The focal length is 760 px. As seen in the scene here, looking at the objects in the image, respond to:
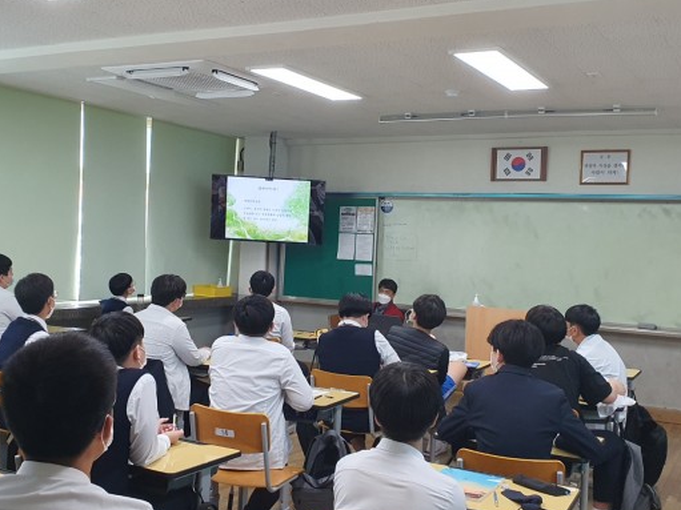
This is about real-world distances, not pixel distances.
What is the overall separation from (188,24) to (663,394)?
5633mm

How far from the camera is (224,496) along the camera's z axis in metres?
4.61

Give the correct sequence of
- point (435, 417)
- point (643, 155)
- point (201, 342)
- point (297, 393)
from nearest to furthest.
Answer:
point (435, 417)
point (297, 393)
point (643, 155)
point (201, 342)

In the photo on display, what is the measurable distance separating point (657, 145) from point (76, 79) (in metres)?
5.39

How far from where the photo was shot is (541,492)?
2.60 m

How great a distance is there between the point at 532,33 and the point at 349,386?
2265 millimetres

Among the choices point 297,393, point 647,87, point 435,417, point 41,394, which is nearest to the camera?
point 41,394

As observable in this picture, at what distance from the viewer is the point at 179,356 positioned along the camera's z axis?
4.46 meters

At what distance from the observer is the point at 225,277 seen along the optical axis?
9492mm

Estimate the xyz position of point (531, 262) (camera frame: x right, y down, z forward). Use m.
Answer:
(1.99, 0.08, 7.96)

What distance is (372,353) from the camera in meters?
4.59

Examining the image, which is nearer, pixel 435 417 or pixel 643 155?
pixel 435 417

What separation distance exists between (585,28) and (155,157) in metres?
5.32

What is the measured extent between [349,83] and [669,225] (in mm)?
3575

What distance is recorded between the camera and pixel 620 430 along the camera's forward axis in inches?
173

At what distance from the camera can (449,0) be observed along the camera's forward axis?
12.6ft

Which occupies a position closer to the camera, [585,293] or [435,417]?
[435,417]

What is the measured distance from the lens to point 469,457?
9.45ft

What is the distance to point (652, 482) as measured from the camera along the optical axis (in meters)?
4.57

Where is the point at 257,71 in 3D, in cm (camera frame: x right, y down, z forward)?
(-60, -135, 554)

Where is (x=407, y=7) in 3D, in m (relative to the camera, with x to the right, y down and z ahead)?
(0.35, -1.30, 3.97)

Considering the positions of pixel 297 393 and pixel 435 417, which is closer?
pixel 435 417

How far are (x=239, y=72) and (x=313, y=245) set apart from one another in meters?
3.57
